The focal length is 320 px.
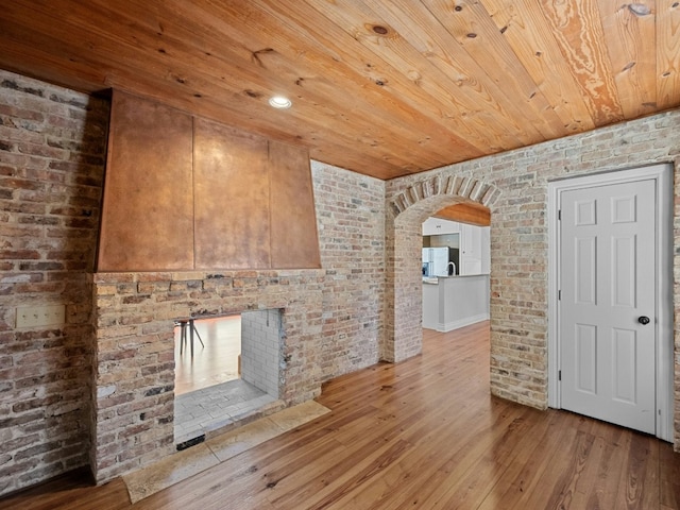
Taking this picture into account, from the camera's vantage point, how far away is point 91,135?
7.61 ft

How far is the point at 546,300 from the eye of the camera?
10.3 ft

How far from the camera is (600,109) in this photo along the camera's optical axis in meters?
2.50

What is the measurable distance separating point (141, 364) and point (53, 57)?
1994mm

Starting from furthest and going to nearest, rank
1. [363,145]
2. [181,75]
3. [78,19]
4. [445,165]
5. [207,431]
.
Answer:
[445,165] > [363,145] > [207,431] > [181,75] > [78,19]

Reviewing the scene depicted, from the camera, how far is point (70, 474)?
2174 mm

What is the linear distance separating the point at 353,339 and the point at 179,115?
3104 millimetres

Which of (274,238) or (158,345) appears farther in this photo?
(274,238)

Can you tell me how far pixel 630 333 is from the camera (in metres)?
2.76

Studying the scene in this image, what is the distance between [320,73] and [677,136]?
9.14 feet

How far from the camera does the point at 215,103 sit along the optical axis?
2.40 metres

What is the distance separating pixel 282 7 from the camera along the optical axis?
1478mm

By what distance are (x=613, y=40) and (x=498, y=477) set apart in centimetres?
272

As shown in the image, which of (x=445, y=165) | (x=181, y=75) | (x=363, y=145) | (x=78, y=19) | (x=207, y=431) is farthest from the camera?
(x=445, y=165)

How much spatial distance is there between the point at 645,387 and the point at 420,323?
2582 mm

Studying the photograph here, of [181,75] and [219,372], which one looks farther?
[219,372]

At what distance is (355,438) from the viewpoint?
2639 millimetres

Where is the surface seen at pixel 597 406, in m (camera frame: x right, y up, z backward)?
(2.36, -1.39, -2.92)

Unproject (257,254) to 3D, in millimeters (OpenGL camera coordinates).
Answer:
(-745, 5, -2887)

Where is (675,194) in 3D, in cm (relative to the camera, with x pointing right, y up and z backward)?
(259, 46, -246)

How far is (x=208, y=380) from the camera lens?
396cm

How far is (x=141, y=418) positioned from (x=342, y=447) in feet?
4.90

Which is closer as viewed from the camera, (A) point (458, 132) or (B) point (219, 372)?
(A) point (458, 132)
